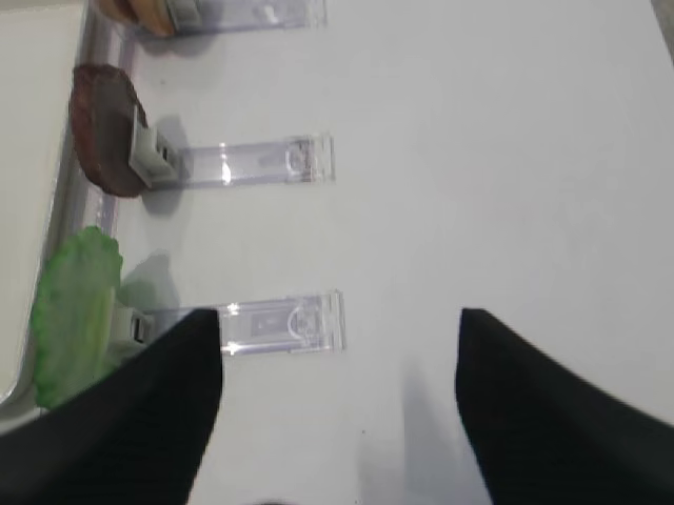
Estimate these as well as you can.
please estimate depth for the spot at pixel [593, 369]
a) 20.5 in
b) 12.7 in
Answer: b
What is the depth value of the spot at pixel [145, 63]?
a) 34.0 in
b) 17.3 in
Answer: b
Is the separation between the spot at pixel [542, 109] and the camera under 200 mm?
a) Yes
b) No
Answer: b
